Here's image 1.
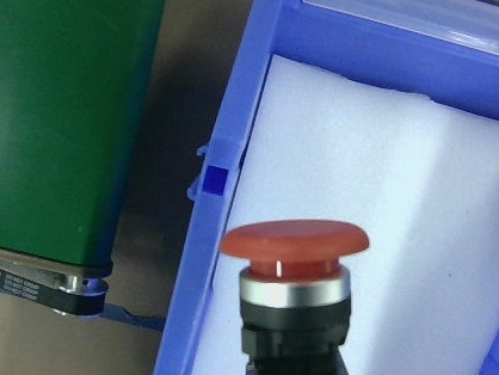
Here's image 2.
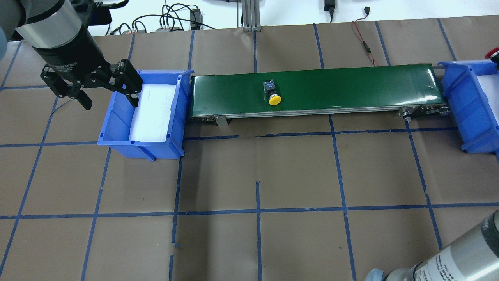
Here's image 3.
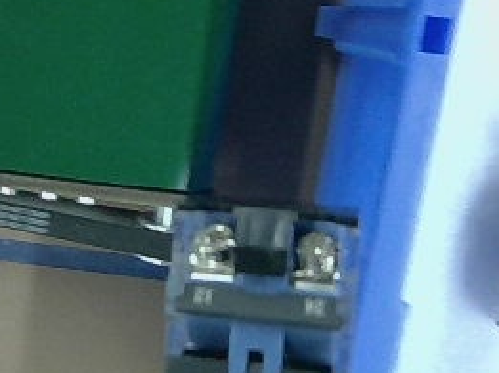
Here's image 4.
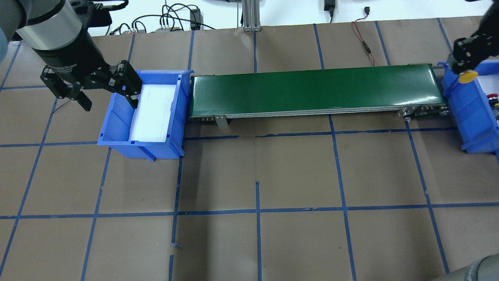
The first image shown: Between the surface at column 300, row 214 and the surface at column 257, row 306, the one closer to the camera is the surface at column 257, row 306.
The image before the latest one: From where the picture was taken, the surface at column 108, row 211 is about thirty-three centimetres away.
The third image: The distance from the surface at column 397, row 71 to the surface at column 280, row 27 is twelve centimetres.
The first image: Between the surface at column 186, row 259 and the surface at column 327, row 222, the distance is eight centimetres.
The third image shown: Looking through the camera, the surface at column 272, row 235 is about sixteen centimetres away.
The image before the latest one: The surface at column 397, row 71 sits twenty-eight centimetres from the camera.
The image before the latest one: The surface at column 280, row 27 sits thirty-nine centimetres from the camera.
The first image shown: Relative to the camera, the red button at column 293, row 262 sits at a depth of fourteen centimetres.
